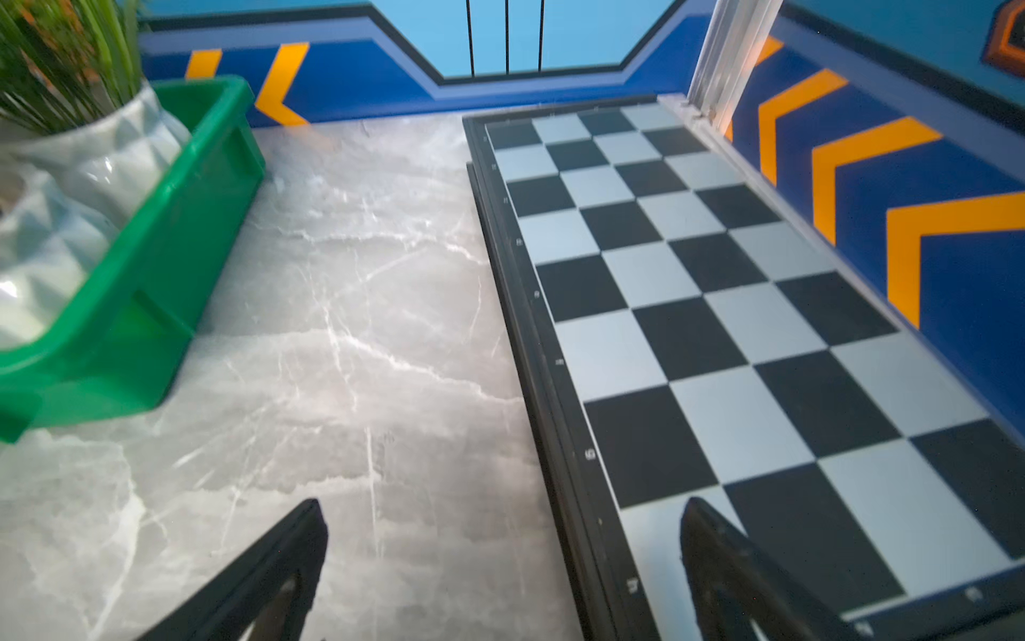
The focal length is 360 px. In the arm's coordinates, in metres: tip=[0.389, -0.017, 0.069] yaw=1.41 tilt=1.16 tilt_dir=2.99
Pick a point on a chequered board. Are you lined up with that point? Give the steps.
Chequered board: at (763, 399)
Going straight down, the gripper lands at: (508, 557)
Error right in the image ≈ 0.098 m
Error up in the image ≈ 0.042 m
Image right, in the arm's axes = (cos(yaw), sin(yaw)) = (cos(1.41), sin(1.41)) = (0.160, 0.987)
Image up, in the arm's axes = (-sin(yaw), cos(yaw)) = (-0.987, 0.160)
Move = error right × image right + error up × image up = 0.098 × (0.160, 0.987) + 0.042 × (-0.987, 0.160) = (-0.026, 0.103) m
Goal = tip + move = (0.389, -0.017) + (-0.026, 0.103) = (0.363, 0.086) m
Distance to move = √((-0.026)² + 0.103²) = 0.106 m
Lined up (within 0.02 m)? 0.106 ≥ 0.02, so no
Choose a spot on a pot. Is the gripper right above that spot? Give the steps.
Pot: at (108, 161)
Going straight down, the gripper lands at: (508, 557)
Error right in the image ≈ -0.209 m
Error up in the image ≈ 0.154 m
Image right, in the arm's axes = (cos(yaw), sin(yaw)) = (cos(1.41), sin(1.41)) = (0.160, 0.987)
Image up, in the arm's axes = (-sin(yaw), cos(yaw)) = (-0.987, 0.160)
Move = error right × image right + error up × image up = -0.209 × (0.160, 0.987) + 0.154 × (-0.987, 0.160) = (-0.185, -0.182) m
Goal = tip + move = (0.389, -0.017) + (-0.185, -0.182) = (0.204, -0.199) m
Distance to move = √((-0.185)² + (-0.182)²) = 0.260 m
Lined up (within 0.02 m)? 0.260 ≥ 0.02, so no
